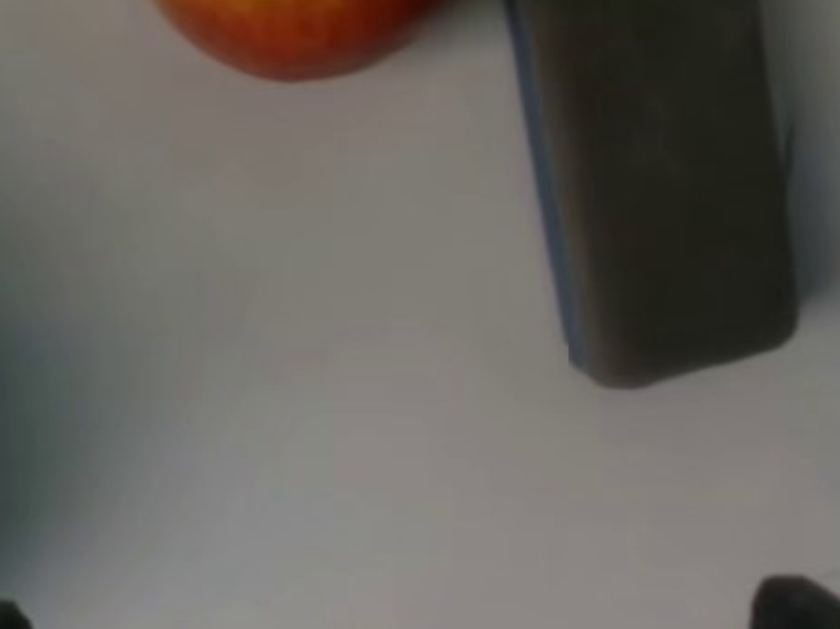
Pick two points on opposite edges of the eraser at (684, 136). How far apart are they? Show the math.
True span ≈ 5.5 cm
Opposite edges: (532, 162), (774, 121)
Span in pixels = √((774 − 532)² + (162 − 121)²) = 245 px
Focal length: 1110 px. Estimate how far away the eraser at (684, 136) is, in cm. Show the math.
Depth = focal length × true span ÷ span in pixels = 1110 × 5.5 ÷ 245 = 24.9 cm
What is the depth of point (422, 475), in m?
0.278
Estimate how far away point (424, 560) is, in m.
0.281
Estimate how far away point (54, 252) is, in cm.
26.1
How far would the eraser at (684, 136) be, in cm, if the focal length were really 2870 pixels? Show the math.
Depth = focal length × true span ÷ span in pixels = 2870 × 5.5 ÷ 245 = 64.4 cm
